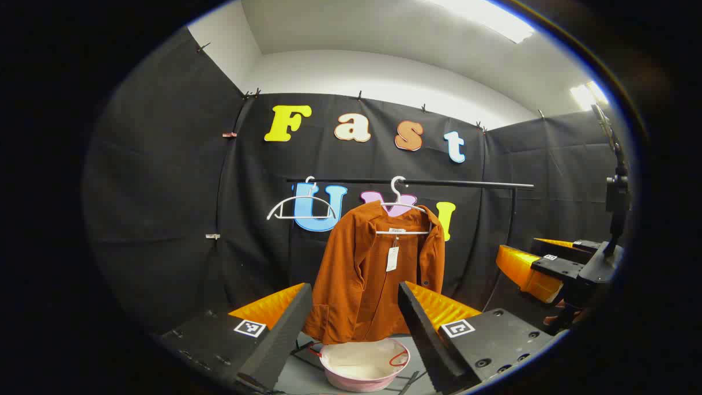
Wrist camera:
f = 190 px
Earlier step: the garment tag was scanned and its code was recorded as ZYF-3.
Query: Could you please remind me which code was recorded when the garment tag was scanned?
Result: The recorded garment tag code was ZYF-3.
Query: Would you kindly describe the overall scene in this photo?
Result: A rust-orange jacket hangs from a dark horizontal rail, with a white hanger to its left and a light-coloured basin below. Black cloth covers the walls behind, decorated with large colourful letters. Black and orange gripper parts with square printed markers reach in from the bottom and right.
Query: Please tell me the depth of pixel x=418, y=194 as seen from the camera. Use cm. No need to be exact.
Result: About 110 centimeters
Query: what is distance of pixel x=381, y=136 to the camera
Use cm. No need to be exact.
Result: About 114 centimeters
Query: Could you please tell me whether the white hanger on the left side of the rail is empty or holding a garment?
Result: It is empty.
Query: Taking the orange jacket @ x=379, y=272 as the closer one, how much farther is pixel x=336, y=97 in cm? No need to be exact.
Result: About 55 centimeters
